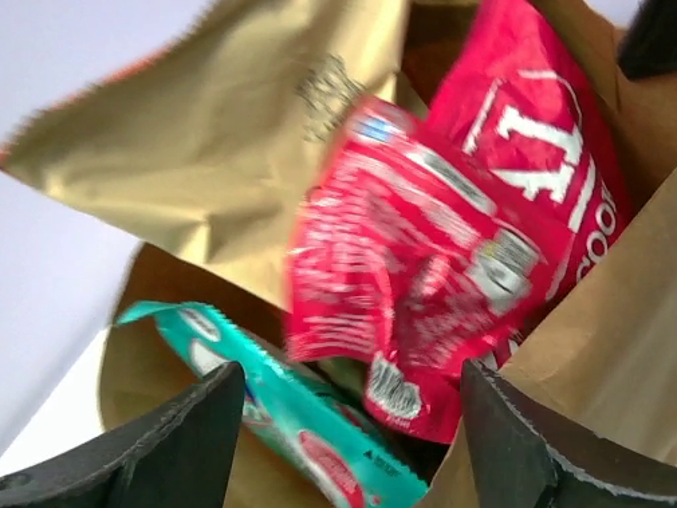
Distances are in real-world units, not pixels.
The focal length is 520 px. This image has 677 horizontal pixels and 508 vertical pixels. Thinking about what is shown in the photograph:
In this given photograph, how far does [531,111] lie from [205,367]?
0.514 ft

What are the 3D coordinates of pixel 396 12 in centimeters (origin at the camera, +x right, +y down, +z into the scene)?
(2.1, -8.9, 19.5)

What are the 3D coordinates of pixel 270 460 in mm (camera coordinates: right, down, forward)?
(-27, 82, 206)

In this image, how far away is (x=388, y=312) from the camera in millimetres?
156

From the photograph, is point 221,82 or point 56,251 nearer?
point 221,82

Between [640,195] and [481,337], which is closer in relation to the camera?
[481,337]

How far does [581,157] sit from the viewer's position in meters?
0.192

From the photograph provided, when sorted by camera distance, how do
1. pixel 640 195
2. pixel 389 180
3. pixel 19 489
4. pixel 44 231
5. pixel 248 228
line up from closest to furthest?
1. pixel 19 489
2. pixel 389 180
3. pixel 248 228
4. pixel 640 195
5. pixel 44 231

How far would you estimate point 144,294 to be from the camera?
0.726 ft

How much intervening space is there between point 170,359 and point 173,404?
4.74 inches

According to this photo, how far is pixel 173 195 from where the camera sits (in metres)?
0.171

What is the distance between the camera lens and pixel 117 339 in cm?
21.0

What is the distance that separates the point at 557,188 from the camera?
0.188 meters

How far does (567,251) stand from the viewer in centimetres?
17.8

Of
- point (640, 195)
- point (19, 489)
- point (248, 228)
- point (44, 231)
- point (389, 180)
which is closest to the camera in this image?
point (19, 489)

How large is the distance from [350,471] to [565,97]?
6.14 inches

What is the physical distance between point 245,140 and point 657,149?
0.533 ft

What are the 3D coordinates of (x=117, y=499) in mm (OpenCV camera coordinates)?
(-31, 35, 74)

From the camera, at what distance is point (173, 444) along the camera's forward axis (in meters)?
0.094

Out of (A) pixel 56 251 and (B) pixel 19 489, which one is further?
(A) pixel 56 251

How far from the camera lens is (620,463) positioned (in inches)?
2.80

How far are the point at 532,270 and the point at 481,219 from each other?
0.082ft

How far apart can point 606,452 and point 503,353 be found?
90mm
